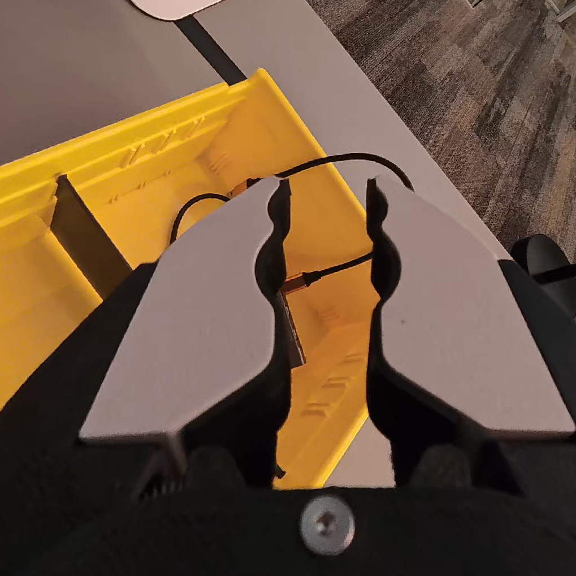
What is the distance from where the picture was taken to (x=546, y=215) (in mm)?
2070

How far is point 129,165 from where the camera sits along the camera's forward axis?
0.287 m

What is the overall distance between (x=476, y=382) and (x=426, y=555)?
0.027 m

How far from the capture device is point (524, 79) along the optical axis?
2.351m

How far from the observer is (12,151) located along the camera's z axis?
0.304 metres

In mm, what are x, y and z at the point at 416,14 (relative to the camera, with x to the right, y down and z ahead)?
(607, -1303, 1906)

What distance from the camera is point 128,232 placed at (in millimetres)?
328

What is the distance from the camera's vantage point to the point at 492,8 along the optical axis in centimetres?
236.5

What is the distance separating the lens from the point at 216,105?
0.291 meters

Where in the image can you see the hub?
(290, 329)

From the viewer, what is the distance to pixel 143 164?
0.977ft

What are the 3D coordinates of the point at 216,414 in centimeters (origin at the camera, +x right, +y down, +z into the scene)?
(-1.0, 1.7, 7.2)
